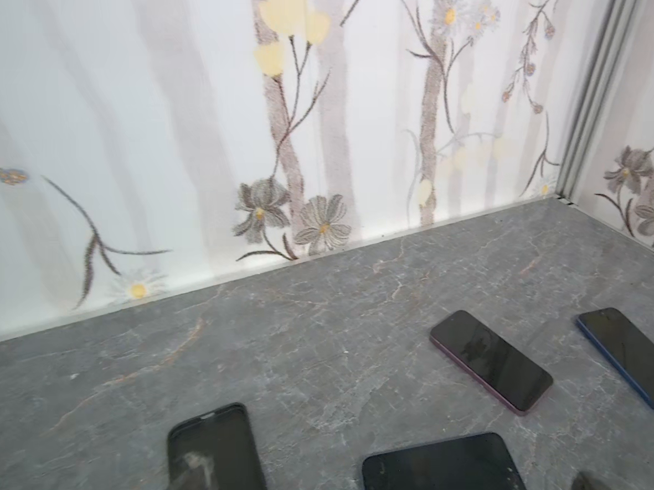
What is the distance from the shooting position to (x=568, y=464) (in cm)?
31.5

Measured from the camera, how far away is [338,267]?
596mm

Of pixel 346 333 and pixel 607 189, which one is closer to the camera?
pixel 346 333

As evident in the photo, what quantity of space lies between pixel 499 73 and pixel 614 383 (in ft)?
1.702

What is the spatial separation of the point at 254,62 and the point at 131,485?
45.8cm

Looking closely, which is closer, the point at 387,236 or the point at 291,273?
the point at 291,273

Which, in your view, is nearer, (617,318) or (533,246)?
(617,318)

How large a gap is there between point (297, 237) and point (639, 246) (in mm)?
621

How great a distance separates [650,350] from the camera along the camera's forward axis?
402 millimetres

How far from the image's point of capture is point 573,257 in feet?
1.909

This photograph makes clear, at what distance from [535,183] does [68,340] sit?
34.70 inches

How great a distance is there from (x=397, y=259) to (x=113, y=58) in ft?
1.412

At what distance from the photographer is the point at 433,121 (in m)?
0.644

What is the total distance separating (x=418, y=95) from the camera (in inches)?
24.17

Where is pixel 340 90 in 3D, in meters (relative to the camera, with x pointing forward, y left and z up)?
(0.569, -0.027, 0.212)

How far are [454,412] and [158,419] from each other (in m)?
0.309

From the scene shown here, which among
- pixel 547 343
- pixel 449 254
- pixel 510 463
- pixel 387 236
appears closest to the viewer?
pixel 510 463

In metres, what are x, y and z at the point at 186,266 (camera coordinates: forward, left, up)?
(0.602, 0.203, -0.033)

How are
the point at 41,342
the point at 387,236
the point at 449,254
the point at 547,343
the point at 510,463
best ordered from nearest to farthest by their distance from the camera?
the point at 510,463
the point at 547,343
the point at 41,342
the point at 449,254
the point at 387,236

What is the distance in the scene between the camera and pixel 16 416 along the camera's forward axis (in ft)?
1.396

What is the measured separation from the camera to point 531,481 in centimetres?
31.0

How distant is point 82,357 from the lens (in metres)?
0.484

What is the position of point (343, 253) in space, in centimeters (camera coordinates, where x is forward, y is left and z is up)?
(62.9, -3.4, -1.4)
